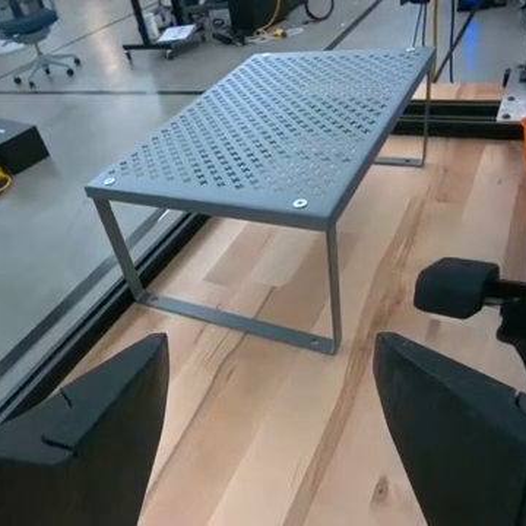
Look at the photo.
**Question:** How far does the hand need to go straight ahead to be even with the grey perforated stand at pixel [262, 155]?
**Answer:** About 28.8 centimeters along the axis.

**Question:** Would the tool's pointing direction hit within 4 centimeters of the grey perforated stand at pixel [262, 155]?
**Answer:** yes

